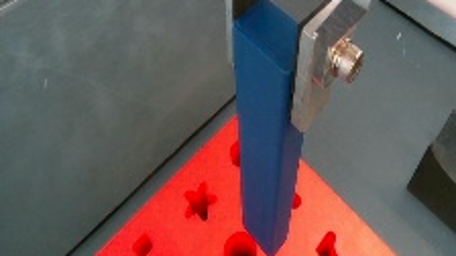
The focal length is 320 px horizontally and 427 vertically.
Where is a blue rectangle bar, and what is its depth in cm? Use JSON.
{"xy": [265, 37], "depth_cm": 13.5}
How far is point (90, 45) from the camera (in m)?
0.383
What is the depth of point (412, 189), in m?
0.408
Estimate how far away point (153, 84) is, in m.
0.423
